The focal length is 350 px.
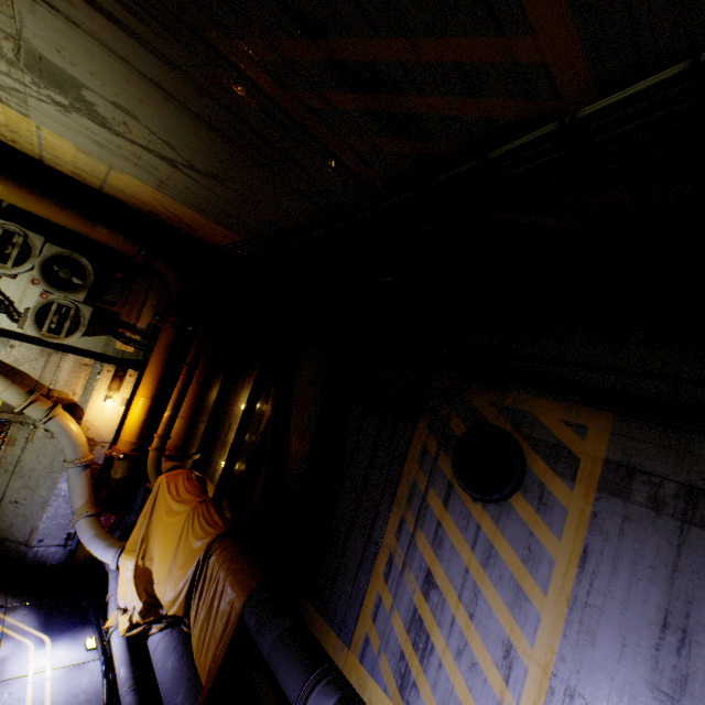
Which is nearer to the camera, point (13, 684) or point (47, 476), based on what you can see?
point (13, 684)

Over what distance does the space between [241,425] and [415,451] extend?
4.48m

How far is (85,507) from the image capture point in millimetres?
6531

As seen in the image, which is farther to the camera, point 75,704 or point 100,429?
point 100,429

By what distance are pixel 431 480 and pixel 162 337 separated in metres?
6.26

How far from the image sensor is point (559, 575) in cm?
318

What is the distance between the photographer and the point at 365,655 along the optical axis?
427cm

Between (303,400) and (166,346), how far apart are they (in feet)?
10.8

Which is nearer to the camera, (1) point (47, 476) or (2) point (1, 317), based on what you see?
(2) point (1, 317)

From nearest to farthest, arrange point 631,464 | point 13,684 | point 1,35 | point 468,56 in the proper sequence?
point 468,56
point 631,464
point 1,35
point 13,684

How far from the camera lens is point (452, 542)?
3945 mm

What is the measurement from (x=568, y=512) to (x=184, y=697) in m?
5.29

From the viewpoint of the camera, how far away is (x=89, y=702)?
4.75 meters

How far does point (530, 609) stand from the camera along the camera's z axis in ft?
10.7

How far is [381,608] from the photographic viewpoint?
430cm

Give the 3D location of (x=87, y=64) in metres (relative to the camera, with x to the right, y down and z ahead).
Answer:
(-2.46, -2.67, 3.27)

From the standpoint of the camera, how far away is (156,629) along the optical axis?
5.47 m

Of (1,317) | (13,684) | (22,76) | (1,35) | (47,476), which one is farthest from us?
(47,476)

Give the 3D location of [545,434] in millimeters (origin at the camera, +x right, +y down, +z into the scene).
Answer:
(1977, 839, 3605)

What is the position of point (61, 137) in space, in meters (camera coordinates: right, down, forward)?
(-4.09, -3.02, 4.95)

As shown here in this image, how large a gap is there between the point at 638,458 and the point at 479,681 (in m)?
2.57

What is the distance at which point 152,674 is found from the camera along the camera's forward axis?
17.7 ft

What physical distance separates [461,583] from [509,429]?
5.63 feet
